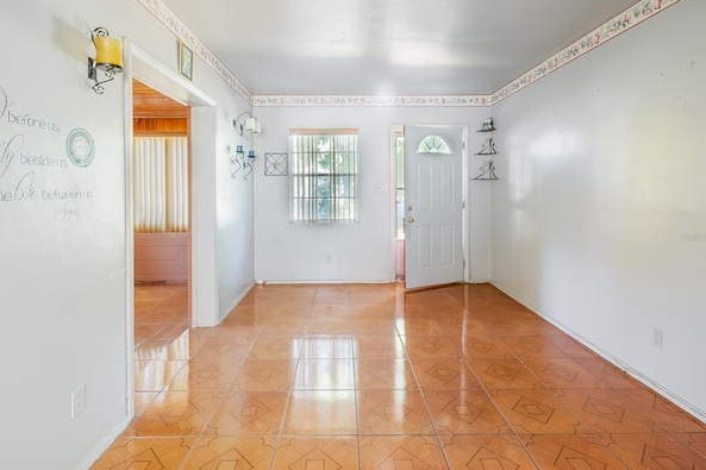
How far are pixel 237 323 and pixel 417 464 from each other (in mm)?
2352

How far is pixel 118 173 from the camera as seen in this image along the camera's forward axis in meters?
1.92

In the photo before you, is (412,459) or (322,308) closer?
(412,459)

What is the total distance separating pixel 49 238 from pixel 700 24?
10.8ft

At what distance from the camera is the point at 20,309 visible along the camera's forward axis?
134 centimetres

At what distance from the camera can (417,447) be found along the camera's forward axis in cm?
183

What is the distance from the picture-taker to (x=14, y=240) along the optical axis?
1323 mm

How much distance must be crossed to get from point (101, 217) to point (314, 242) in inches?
133

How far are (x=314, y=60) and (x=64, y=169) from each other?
2.55 meters

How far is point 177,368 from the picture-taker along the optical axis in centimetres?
267

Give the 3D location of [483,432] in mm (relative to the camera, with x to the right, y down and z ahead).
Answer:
(659, 997, 1946)

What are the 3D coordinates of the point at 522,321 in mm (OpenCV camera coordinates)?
(1595, 822, 3661)

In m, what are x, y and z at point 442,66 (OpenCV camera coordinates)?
(0.87, -1.65, 3.78)

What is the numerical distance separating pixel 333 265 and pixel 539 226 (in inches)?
99.9

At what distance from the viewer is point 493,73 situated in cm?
404

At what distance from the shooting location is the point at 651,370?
2428 millimetres

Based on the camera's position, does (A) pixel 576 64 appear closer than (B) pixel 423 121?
Yes

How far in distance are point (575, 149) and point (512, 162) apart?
1.23 m

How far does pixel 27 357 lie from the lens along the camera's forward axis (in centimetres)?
137

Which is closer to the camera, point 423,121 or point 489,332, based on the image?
point 489,332

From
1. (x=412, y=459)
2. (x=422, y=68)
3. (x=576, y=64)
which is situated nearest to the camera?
(x=412, y=459)

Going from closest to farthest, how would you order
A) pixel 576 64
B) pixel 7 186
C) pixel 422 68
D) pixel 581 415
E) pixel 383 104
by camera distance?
pixel 7 186 → pixel 581 415 → pixel 576 64 → pixel 422 68 → pixel 383 104

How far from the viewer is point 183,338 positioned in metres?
3.23
